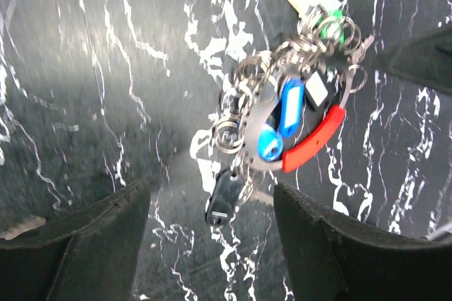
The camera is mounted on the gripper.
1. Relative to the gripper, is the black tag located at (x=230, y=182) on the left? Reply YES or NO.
NO
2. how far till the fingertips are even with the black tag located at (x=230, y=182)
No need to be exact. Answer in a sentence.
Counting only the direction the gripper points, the black tag located at (x=230, y=182) is ahead of the jaw tips by 4 cm.
